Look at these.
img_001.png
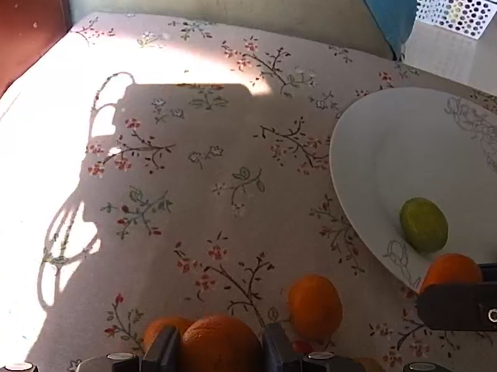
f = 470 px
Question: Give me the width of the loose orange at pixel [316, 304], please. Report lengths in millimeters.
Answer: Probably around 27 millimeters.

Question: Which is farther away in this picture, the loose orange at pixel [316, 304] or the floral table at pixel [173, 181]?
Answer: The floral table is further away.

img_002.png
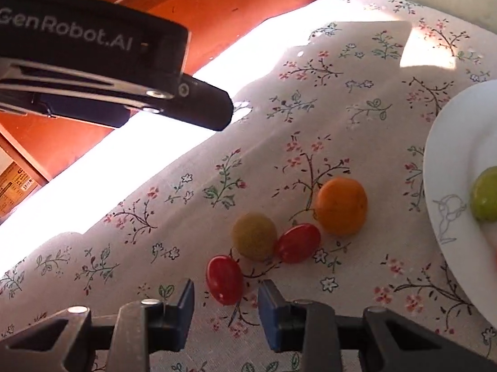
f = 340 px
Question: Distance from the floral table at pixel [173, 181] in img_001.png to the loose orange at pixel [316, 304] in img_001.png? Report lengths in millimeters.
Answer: Looks like 127 millimeters.

